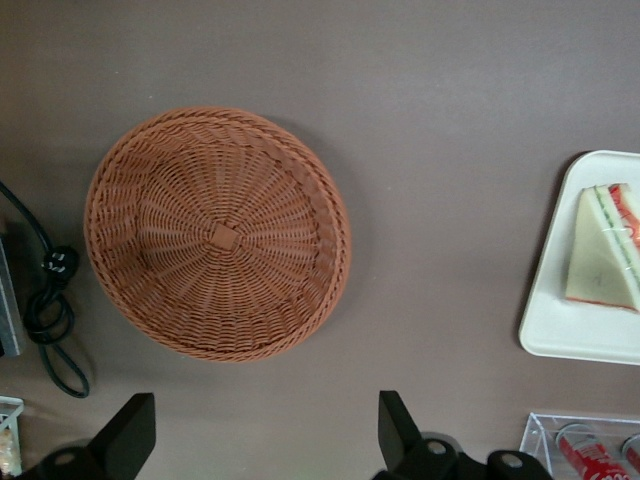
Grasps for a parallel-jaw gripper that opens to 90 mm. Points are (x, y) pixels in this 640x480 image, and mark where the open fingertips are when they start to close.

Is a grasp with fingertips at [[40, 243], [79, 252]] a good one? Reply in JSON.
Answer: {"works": false, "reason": "slips"}

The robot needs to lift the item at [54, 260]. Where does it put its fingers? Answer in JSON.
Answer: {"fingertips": [[40, 264], [79, 272]]}

